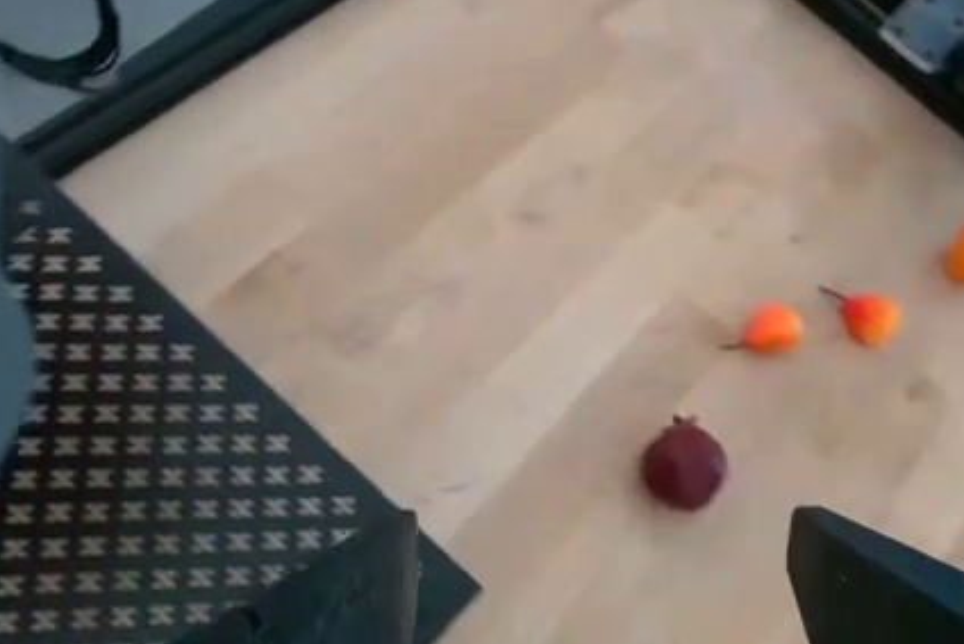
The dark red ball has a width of 4.5 centimetres.
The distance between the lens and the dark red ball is 39.6 centimetres.
